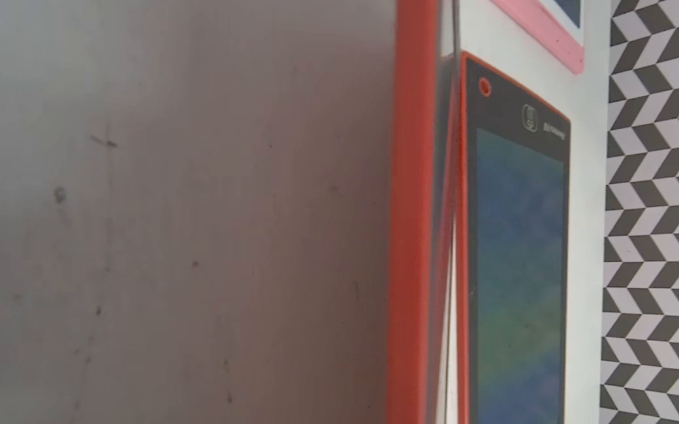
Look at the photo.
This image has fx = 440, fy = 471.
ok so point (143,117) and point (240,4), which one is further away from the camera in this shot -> point (240,4)
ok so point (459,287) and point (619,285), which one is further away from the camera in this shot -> point (619,285)
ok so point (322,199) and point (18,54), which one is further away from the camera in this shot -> point (322,199)
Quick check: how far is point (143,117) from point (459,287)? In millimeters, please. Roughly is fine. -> about 142 millimetres
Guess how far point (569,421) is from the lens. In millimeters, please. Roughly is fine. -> about 340 millimetres
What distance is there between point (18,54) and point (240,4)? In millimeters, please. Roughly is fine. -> about 55 millimetres
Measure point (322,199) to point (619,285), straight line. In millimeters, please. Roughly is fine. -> about 454 millimetres
